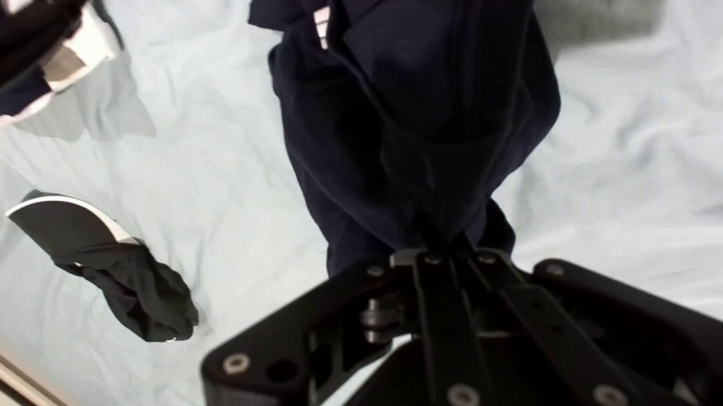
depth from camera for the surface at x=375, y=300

About 11.5 centimetres

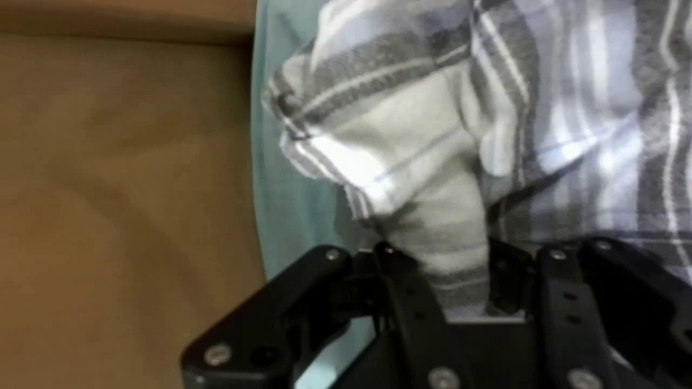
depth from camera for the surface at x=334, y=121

About 12.8 centimetres

